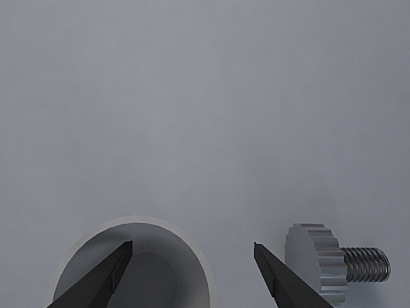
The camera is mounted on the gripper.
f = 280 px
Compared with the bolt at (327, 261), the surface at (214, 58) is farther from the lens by 96 millimeters.
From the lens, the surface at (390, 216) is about 221 millimeters away.
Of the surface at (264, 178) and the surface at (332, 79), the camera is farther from the surface at (332, 79).
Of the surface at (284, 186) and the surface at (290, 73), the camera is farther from the surface at (290, 73).
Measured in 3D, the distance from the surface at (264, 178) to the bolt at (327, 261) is 75 millimeters.
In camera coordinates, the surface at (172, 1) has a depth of 270 millimeters.
